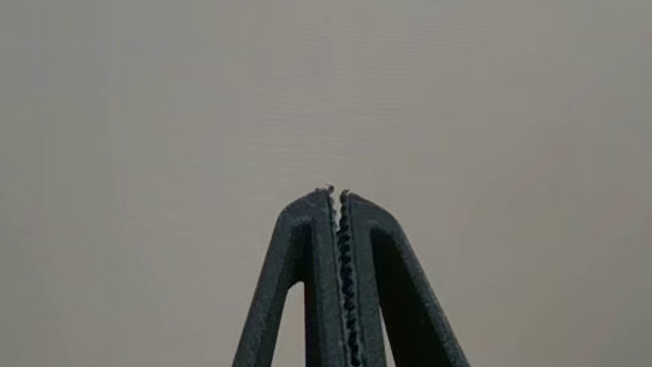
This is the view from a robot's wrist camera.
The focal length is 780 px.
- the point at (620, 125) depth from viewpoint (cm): 58.4
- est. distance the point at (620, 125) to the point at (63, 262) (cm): 42.7
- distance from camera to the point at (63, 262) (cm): 57.8
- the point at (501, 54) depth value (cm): 54.0
